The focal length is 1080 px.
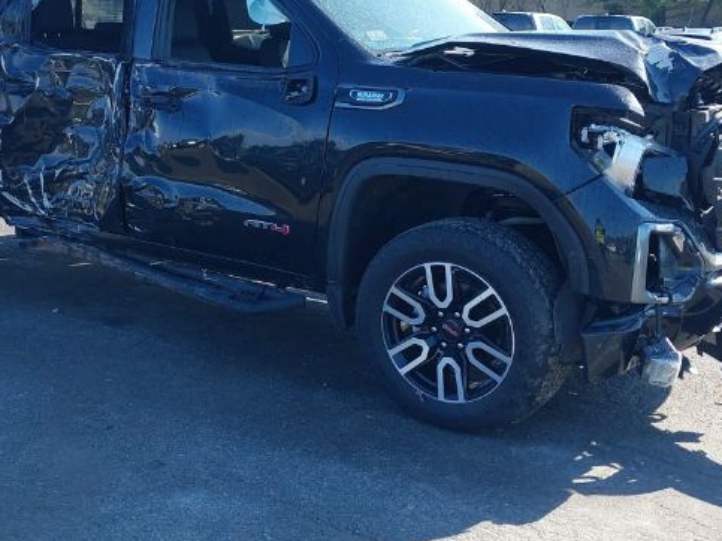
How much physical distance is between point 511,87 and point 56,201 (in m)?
2.84

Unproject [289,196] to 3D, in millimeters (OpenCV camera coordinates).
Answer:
(-332, -342, 4960)

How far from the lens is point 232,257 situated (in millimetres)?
5319

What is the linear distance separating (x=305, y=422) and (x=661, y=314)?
1.58 meters

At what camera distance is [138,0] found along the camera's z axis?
217 inches

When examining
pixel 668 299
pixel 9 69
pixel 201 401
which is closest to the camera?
pixel 668 299

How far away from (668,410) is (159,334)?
2.71 metres

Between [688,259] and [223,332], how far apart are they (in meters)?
2.76

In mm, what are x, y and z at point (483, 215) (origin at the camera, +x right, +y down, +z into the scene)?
(543, -245, 4867)

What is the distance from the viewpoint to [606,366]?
4367mm

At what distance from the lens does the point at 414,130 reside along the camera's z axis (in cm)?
450

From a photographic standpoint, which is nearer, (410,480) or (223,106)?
(410,480)

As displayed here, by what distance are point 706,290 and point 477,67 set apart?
1288 mm

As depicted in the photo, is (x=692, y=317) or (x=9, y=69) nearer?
(x=692, y=317)

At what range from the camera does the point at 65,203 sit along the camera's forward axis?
5.91 meters

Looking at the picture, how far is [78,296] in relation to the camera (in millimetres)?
6764

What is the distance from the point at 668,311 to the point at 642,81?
0.90 meters

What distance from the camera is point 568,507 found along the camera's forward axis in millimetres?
4120

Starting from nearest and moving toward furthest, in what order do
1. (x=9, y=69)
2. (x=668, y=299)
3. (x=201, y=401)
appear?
(x=668, y=299) < (x=201, y=401) < (x=9, y=69)

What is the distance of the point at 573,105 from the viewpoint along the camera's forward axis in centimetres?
421

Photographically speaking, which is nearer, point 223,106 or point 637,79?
point 637,79

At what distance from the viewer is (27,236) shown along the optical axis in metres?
6.25

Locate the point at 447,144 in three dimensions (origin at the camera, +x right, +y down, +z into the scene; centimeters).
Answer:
(35, -52, 443)
